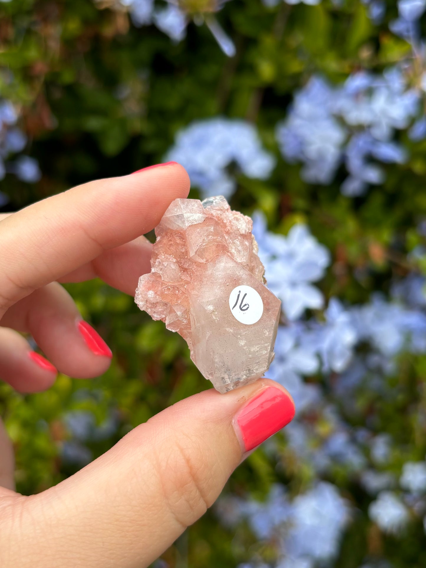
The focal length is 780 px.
Work out which of the blue flower at 220,154 and point 64,206 is closer to the camera. Answer in a sentence. That would be point 64,206.
Work out which of point 363,30 and point 103,235 is closer to the camera. Answer in a sentence. That would be point 103,235.
Work out which of point 294,362 and the flower cluster at 348,128 is closer to the camera. Answer in a sentence. That would be point 294,362.
I want to know how far the flower cluster at 348,128 is from the blue flower at 220,154. Use mm. Tell me briefly. Close to 95 millimetres.
